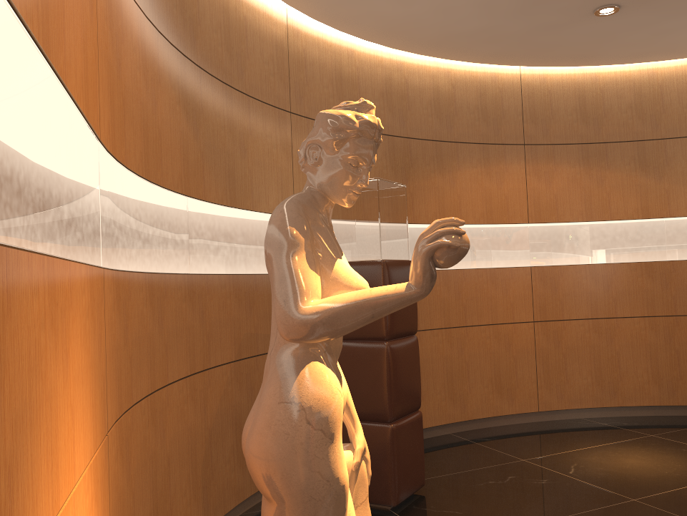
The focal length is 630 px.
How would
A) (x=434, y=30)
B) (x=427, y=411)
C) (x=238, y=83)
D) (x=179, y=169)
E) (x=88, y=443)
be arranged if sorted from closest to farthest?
(x=88, y=443) < (x=179, y=169) < (x=238, y=83) < (x=434, y=30) < (x=427, y=411)

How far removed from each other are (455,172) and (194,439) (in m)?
3.49

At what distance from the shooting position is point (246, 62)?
409 centimetres

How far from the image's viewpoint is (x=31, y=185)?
1157mm

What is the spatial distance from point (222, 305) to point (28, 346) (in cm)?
258

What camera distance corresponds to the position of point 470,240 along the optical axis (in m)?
5.75

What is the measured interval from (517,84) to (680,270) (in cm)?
230

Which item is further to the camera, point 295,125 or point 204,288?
point 295,125

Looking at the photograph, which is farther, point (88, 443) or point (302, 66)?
point (302, 66)

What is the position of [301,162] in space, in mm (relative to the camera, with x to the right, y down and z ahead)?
(-108, -245, 1624)

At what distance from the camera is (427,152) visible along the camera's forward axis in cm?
559

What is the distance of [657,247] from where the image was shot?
234 inches

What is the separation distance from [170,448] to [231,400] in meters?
0.78

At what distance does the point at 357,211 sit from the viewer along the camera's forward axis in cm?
392

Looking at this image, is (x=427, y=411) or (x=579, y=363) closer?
(x=427, y=411)

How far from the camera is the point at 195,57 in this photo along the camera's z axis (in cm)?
348

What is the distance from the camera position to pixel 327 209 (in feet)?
5.33

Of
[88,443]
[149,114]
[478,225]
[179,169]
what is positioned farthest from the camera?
[478,225]

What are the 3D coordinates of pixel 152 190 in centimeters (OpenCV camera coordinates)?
(-86, -30, 285)

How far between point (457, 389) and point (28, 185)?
16.1 feet

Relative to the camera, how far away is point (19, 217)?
1069 millimetres

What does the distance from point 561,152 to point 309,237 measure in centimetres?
514

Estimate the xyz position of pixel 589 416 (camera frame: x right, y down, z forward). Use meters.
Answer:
(2.32, 1.50, 5.98)
